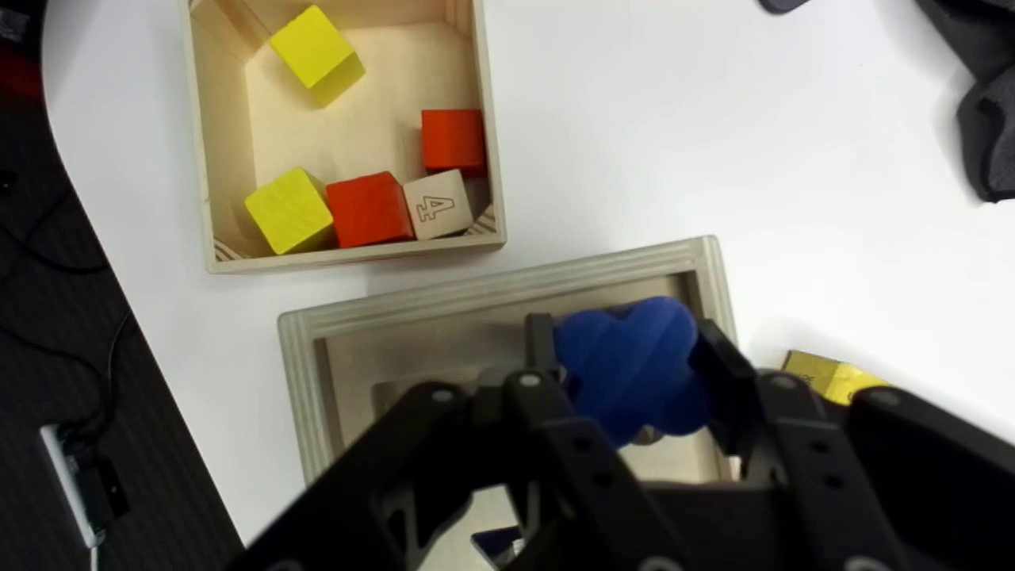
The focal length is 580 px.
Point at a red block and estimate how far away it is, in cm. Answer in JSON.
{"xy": [368, 207], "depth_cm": 25.5}
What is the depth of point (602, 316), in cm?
14.8
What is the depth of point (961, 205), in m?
0.332
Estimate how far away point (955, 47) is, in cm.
33.0
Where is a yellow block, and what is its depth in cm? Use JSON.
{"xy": [312, 46], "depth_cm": 28.2}
